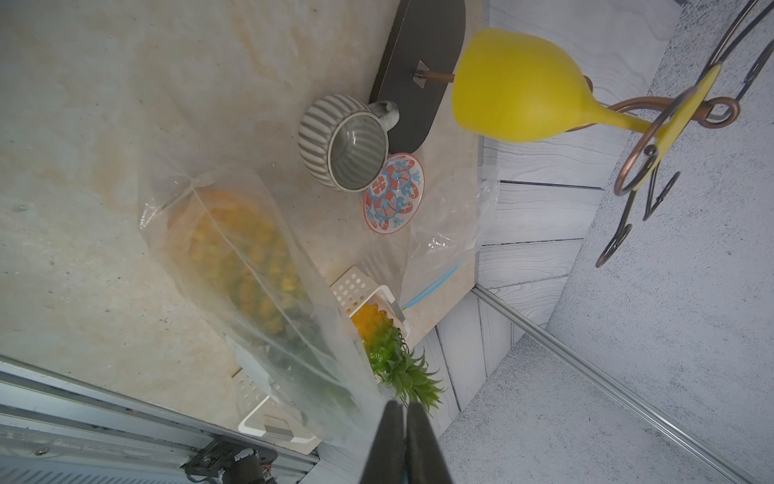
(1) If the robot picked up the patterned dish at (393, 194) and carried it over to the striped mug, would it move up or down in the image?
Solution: Up
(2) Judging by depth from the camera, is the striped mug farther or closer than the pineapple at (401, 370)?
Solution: Closer
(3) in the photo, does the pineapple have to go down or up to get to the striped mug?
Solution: Up
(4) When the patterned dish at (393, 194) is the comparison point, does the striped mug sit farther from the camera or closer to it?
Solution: Closer
